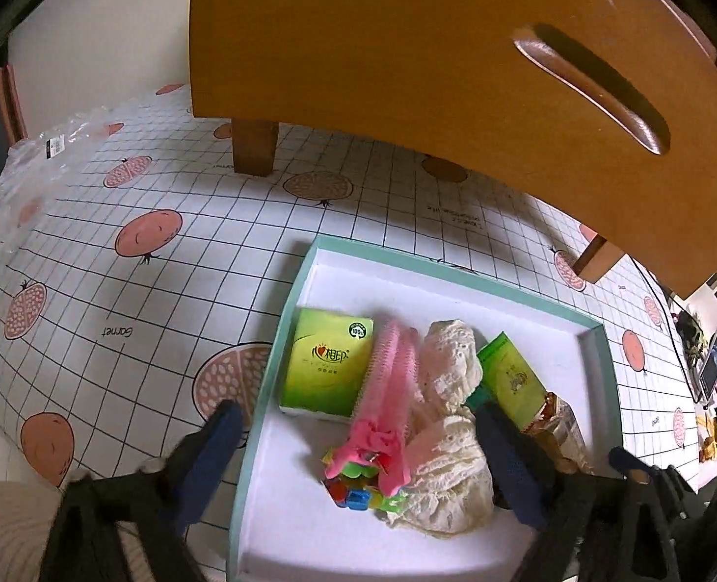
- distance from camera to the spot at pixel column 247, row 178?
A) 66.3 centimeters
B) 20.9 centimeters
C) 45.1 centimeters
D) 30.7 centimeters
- D)
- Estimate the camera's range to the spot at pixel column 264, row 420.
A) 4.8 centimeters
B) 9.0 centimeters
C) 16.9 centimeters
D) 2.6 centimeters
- C)
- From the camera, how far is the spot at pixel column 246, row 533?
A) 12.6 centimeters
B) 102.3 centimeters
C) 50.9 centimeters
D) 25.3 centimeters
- A)
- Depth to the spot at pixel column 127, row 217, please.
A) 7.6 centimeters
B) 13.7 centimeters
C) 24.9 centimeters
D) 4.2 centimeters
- C)
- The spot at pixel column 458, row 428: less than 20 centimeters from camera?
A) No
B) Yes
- B)
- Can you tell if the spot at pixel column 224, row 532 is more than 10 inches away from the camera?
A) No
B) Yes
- A)
